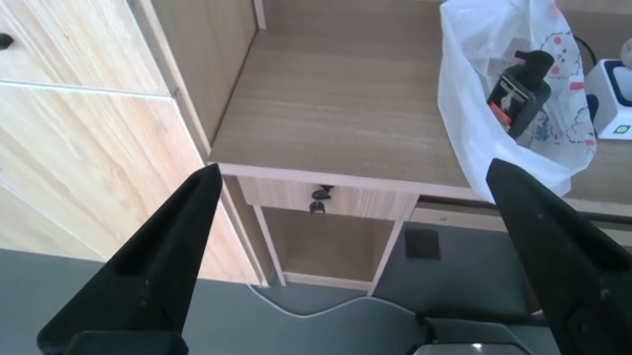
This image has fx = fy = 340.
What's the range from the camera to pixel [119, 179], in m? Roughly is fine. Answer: It's roughly 0.61 metres from the lens.
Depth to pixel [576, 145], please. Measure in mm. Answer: Roughly 445 millimetres.
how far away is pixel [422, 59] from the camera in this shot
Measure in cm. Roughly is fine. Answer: I'd say 65 centimetres.
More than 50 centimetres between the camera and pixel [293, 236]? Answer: yes
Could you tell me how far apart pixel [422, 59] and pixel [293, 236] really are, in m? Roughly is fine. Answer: 0.66 metres
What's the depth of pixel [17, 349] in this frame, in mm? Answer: About 1062 millimetres.
